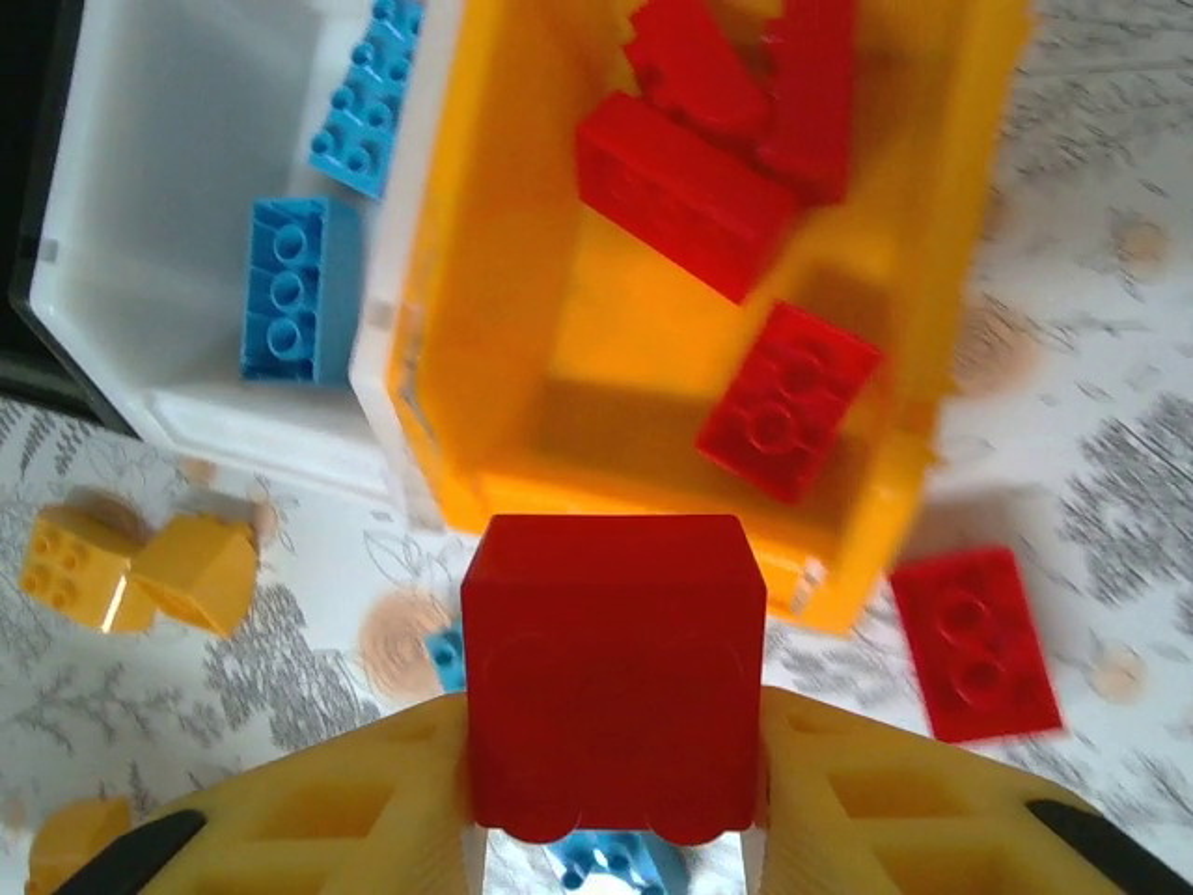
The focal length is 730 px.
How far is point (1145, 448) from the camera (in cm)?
19.7
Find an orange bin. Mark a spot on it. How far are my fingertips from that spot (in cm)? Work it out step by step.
Where the fingertips would meet: at (611, 724), depth: about 9.3 cm
Orange bin: at (435, 317), depth: about 17.4 cm
Ahead = object depth - fingertip depth = 17.4 - 9.3 = 8.1 cm
Right of the fingertips: about -4.1 cm
Down from the fingertips: about -6.6 cm
Total distance = sqrt(ahead^2 + right^2 + down^2) = sqrt(8.1^2 + (-4.1)^2 + (-6.6)^2) = 11.2 cm
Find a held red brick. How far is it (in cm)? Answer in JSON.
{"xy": [612, 653], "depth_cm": 7.7}
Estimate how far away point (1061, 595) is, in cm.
20.2
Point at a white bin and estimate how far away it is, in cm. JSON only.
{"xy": [170, 112], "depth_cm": 22.2}
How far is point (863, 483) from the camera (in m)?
0.155
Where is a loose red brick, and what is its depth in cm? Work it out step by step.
Location: (973, 642)
Opposite edges: (947, 553), (999, 737)
Size in the image = sqrt((999 - 947)^2 + (737 - 553)^2) = 191 px
Physical size: about 4.8 cm
Depth = focal length * physical size / size in the image = 730 * 4.8 / 191 = 18.3 cm
